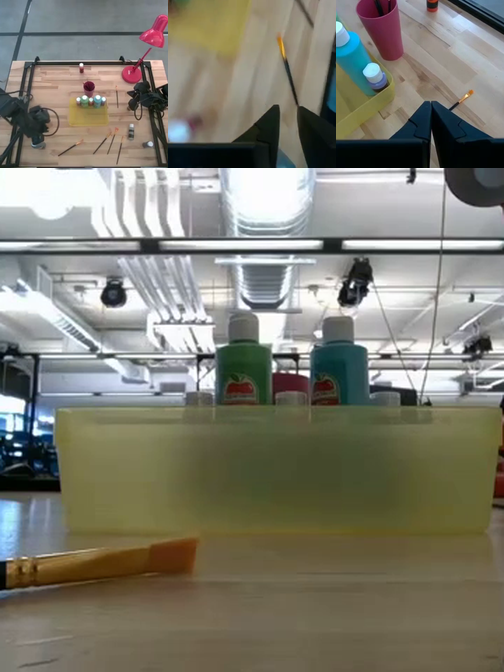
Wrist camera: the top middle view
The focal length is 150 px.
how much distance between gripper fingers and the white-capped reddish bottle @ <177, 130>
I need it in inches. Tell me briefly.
Distance from the claw tips to the white-capped reddish bottle @ <177, 130> is estimated at 7.3 inches.

